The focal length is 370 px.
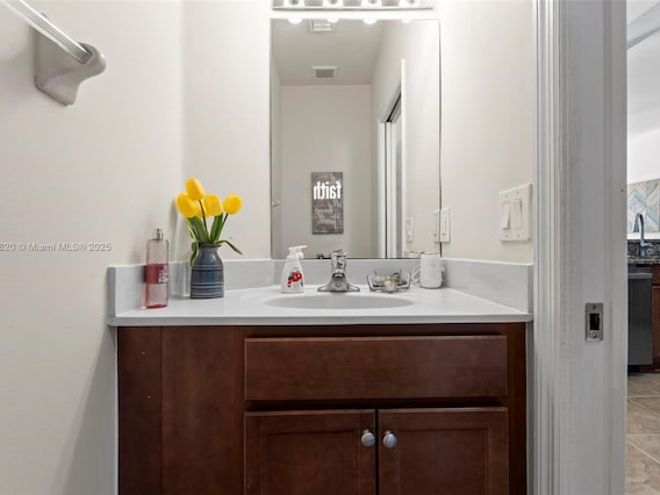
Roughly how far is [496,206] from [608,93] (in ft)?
1.08

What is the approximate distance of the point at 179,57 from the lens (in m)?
1.21

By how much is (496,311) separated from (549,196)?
0.89 ft

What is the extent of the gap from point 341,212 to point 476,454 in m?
0.93

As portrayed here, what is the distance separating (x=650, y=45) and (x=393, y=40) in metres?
2.42

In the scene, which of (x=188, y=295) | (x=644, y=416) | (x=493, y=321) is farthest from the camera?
(x=644, y=416)

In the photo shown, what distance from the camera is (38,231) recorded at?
0.61m

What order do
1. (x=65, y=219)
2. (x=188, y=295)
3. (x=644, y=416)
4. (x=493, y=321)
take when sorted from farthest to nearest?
(x=644, y=416) > (x=188, y=295) > (x=493, y=321) > (x=65, y=219)

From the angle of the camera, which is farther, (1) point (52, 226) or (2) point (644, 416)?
(2) point (644, 416)

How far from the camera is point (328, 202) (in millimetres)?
1456

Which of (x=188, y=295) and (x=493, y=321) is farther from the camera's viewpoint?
(x=188, y=295)

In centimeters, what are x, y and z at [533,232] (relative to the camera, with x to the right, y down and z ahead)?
(43, -3, 78)

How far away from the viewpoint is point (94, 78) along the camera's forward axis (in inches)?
29.7

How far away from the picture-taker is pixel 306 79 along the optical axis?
56.9 inches

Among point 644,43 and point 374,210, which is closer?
point 374,210

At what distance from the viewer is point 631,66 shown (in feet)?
9.81

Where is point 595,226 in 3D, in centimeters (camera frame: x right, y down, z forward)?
(51, -4, 71)

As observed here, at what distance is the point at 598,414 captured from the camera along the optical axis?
0.72m

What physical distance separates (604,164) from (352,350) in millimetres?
620

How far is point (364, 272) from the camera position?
4.61ft

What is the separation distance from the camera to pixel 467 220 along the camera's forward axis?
116cm

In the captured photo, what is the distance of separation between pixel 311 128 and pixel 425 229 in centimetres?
59

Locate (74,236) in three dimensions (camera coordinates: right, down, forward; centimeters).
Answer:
(-47, -2, 70)
